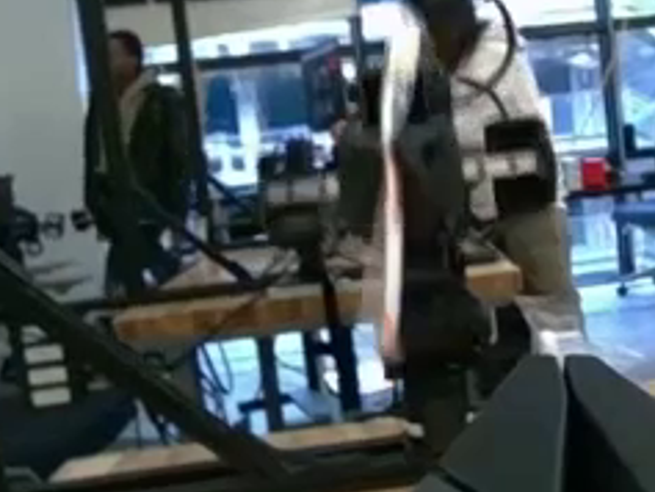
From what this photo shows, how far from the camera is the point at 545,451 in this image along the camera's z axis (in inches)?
3.00

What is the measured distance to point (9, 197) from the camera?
2043 mm

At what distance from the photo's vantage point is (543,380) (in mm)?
94

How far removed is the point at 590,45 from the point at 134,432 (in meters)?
3.53

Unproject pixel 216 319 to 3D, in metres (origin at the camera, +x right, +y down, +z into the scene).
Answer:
(-0.197, 0.137, 1.751)

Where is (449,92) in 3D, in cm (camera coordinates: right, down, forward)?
(7.5, -9.4, 54.6)

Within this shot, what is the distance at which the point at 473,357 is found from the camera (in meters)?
0.71

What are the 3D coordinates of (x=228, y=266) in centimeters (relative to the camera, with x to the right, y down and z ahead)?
(-20.4, 4.5, 202.0)

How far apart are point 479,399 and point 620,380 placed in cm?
64.2

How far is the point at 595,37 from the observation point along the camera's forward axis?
464.9cm

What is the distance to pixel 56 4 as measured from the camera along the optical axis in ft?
12.76

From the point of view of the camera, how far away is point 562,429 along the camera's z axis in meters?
0.08

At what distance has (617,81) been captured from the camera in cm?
466.9

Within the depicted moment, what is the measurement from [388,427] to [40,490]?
29.6 centimetres

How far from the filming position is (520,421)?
0.08m
